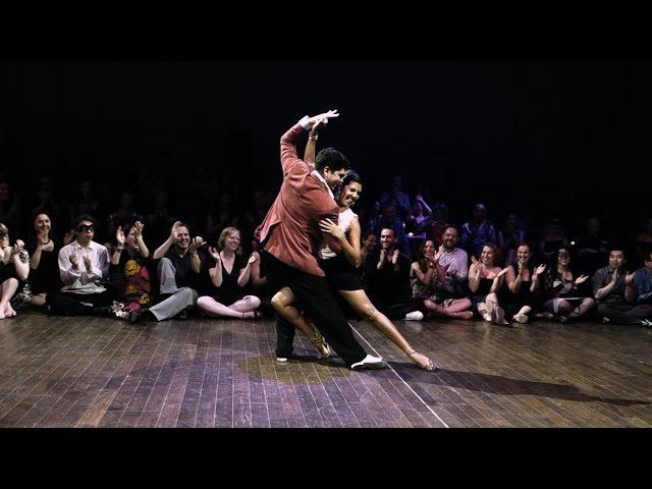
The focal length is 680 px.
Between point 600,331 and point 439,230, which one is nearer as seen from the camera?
point 600,331

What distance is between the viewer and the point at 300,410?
348 centimetres

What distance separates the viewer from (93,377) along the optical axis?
408 centimetres

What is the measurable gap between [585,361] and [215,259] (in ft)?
11.4

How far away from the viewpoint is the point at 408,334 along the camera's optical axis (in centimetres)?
596

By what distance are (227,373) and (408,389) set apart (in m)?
1.14

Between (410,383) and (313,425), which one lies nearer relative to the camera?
(313,425)

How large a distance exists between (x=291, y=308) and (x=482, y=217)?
4.18 m

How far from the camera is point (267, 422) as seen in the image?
10.7ft

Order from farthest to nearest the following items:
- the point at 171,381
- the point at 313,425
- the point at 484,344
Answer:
the point at 484,344
the point at 171,381
the point at 313,425

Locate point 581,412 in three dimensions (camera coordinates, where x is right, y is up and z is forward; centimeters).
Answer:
(135, -89, 361)

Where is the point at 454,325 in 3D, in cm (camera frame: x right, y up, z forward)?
(123, -77, 648)

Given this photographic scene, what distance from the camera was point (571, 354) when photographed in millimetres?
5270

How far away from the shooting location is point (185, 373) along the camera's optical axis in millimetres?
4258

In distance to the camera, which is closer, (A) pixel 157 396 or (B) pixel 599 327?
(A) pixel 157 396

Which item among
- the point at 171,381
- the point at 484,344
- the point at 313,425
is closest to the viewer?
the point at 313,425

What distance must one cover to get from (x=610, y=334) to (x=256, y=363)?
3.53 m

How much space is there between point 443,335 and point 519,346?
69 cm

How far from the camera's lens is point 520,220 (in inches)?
360

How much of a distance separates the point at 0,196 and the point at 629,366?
6.18 meters

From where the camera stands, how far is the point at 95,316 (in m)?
6.32

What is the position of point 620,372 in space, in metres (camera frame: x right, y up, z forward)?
(2.03, -0.88, 4.68)

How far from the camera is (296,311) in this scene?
459cm
